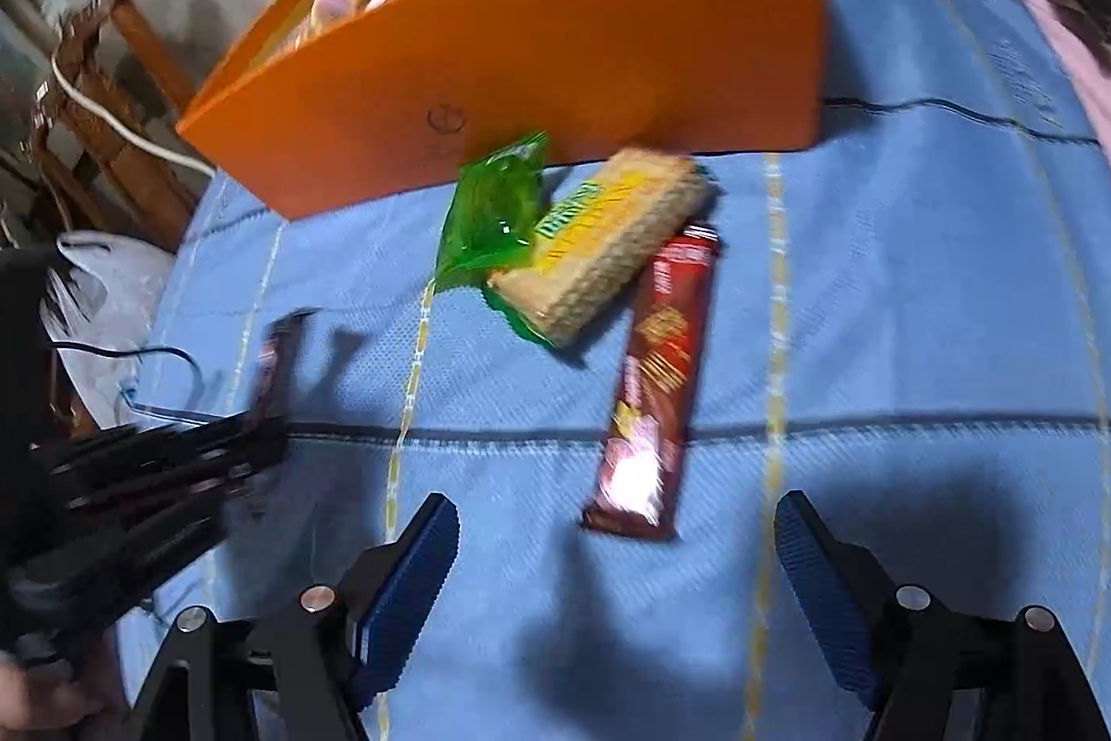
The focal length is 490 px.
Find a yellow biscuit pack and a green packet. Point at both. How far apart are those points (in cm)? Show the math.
Yellow biscuit pack: pixel (609, 240), depth ≈ 17.8 cm
Green packet: pixel (493, 212), depth ≈ 19.4 cm
Gap across the image ≈ 5.2 cm
Depth gap = 19.4 - 17.8 = 1.6 cm
Distance = √(gap across the image² + depth gap²) = √(5.2² + 1.6²) = 5.4 cm
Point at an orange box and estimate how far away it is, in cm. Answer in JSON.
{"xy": [537, 57], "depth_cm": 15.4}
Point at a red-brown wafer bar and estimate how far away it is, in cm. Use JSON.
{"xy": [660, 383], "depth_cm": 16.8}
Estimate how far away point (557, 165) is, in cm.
22.1
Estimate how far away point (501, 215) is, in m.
0.194
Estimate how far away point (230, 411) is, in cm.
23.4
